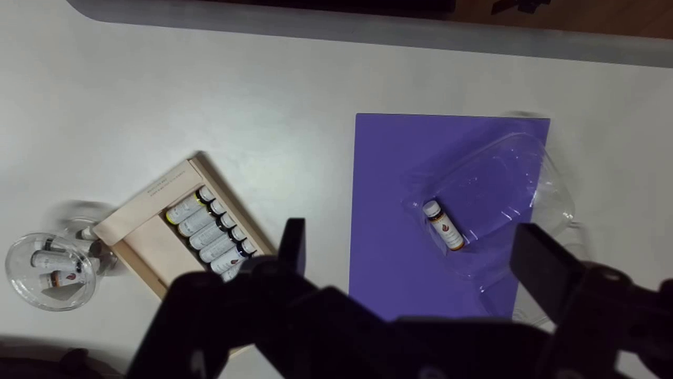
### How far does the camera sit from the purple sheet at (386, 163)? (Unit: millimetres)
Its depth is about 536 mm.

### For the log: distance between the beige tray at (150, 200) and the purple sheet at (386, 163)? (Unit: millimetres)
Looks like 329 mm.

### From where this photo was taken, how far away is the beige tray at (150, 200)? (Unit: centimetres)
Maybe 53.2 cm.

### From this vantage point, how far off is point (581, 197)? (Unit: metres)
0.550 m, roughly.

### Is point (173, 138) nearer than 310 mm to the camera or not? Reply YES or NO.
NO.

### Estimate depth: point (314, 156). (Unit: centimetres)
53.5 cm or so.

